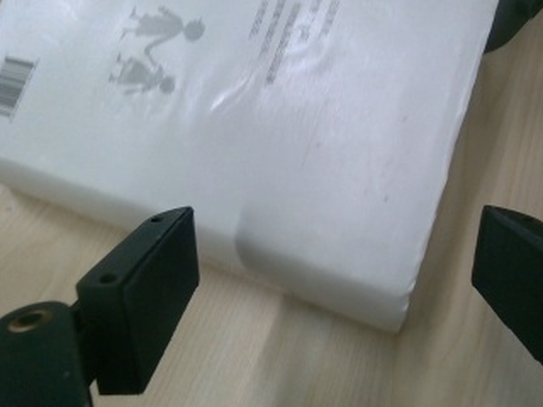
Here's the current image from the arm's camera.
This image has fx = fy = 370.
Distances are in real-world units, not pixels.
The spot at [235, 380] and the spot at [374, 255] sit about 7.3 centimetres from each other.
The range from the camera to the spot at [362, 217] is 11.0 centimetres.
Of the pair the spot at [374, 255] and the spot at [235, 380], the one farther out is the spot at [235, 380].
